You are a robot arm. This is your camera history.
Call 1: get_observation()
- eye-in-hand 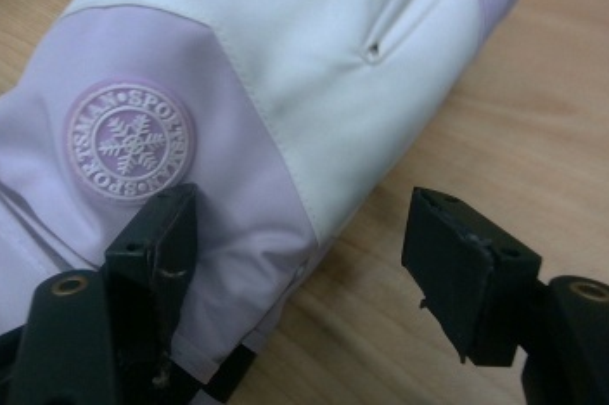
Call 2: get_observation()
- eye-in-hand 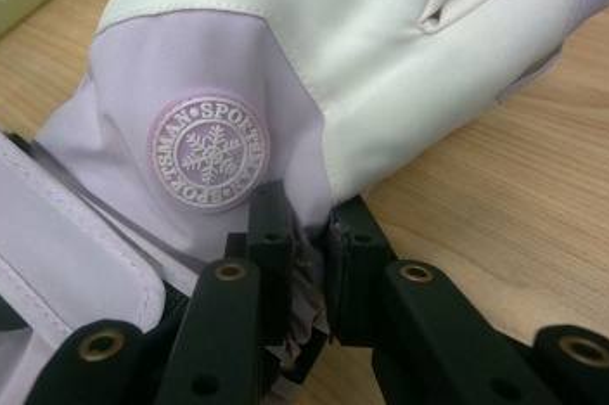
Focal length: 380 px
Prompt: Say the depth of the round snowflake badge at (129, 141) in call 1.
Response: 8.7 centimetres

